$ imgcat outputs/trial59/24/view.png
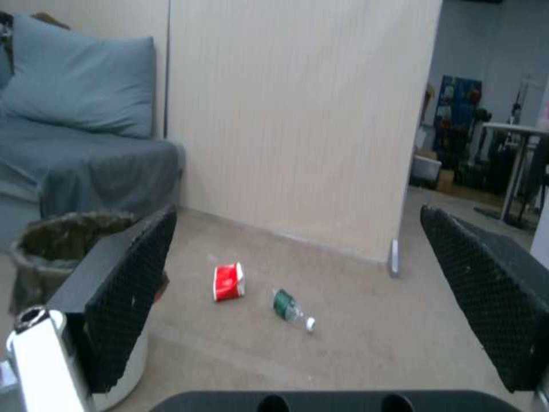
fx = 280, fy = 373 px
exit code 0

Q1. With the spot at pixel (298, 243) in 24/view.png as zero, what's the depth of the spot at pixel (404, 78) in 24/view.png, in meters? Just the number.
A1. -0.22

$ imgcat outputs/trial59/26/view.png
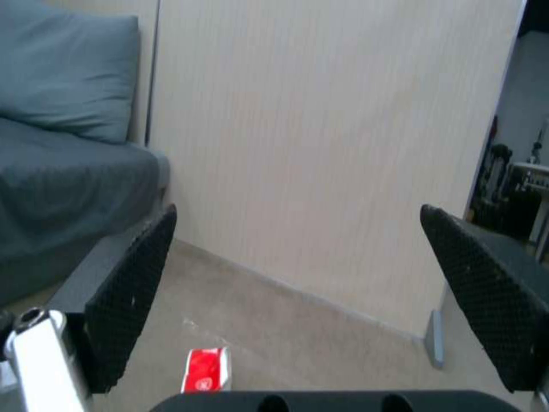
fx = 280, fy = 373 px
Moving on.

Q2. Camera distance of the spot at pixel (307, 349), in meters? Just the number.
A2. 0.90

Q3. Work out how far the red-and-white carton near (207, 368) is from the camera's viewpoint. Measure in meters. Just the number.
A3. 0.65

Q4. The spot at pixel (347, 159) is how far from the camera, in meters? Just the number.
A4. 1.08

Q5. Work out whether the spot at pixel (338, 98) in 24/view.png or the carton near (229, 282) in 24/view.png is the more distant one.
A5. spot at pixel (338, 98) in 24/view.png

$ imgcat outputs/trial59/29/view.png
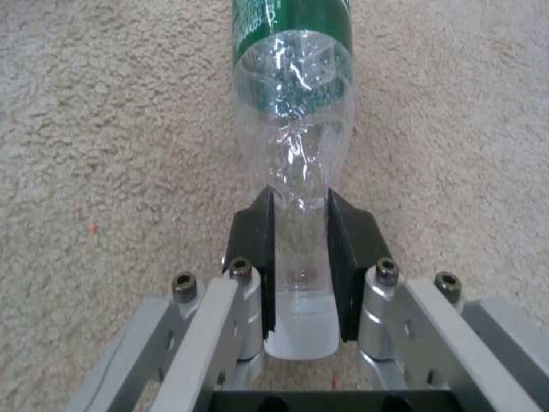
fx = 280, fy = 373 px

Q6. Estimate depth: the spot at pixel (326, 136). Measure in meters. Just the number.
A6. 0.13

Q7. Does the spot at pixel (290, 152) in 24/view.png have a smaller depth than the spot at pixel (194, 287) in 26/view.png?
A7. no

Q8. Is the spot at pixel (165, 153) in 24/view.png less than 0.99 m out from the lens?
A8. no

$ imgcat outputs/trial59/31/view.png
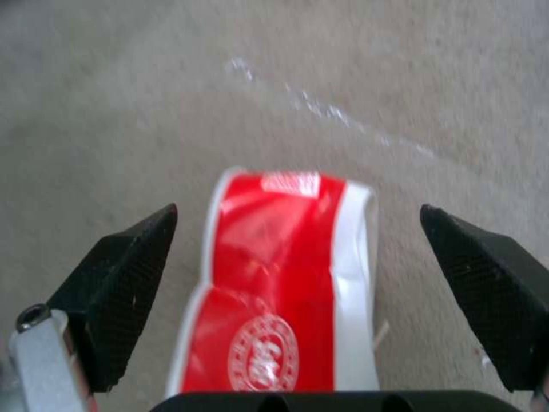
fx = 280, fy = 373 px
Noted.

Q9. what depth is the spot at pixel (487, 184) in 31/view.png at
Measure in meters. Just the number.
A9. 0.28

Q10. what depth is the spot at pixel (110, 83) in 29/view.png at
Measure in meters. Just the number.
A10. 0.16

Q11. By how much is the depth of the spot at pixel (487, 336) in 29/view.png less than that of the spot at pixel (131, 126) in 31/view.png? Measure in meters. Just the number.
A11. 0.28

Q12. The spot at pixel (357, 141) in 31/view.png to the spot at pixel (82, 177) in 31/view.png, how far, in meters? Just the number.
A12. 0.31

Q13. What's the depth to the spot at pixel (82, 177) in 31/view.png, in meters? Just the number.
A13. 0.32

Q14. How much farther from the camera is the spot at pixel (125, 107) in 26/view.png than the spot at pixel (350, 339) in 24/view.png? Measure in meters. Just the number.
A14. 0.29

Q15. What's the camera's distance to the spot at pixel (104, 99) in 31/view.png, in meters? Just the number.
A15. 0.37

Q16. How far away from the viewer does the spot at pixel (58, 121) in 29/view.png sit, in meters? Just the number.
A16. 0.15

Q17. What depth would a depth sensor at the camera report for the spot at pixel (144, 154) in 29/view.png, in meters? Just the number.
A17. 0.16

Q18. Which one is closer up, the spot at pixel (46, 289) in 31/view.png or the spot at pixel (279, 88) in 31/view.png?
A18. spot at pixel (46, 289) in 31/view.png

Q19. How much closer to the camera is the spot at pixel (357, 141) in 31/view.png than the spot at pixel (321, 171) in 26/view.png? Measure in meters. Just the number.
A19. 0.80

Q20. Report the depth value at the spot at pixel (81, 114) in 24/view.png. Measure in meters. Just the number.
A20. 1.35

